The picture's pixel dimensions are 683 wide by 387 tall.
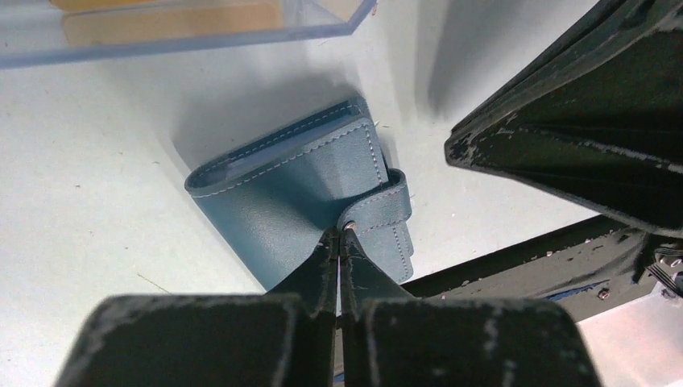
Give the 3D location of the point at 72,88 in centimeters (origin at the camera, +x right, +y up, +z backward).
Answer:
(-8.7, 3.4, -11.0)

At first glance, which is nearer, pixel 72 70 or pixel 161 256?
pixel 72 70

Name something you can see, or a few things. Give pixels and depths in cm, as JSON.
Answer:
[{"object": "counter", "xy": [81, 202], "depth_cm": 13.2}, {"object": "card holder", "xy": [299, 194], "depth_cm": 13.7}]

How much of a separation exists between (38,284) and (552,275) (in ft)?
1.025

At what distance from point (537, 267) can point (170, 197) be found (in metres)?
0.243

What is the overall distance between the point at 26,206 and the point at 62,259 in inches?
1.09

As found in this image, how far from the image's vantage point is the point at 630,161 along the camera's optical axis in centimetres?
10.8

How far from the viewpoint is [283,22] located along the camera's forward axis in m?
0.117

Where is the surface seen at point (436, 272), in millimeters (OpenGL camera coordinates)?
(59, -51, -223)

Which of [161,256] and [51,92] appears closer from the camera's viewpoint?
[51,92]

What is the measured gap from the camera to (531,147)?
12.3 centimetres

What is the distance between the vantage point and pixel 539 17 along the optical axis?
0.142 meters

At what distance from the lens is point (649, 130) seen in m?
0.101

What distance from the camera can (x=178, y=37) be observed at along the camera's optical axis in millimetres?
111

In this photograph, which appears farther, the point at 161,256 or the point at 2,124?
the point at 161,256

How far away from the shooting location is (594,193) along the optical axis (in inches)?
4.59

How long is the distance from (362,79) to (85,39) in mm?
92

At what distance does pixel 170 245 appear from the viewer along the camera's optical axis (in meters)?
0.154
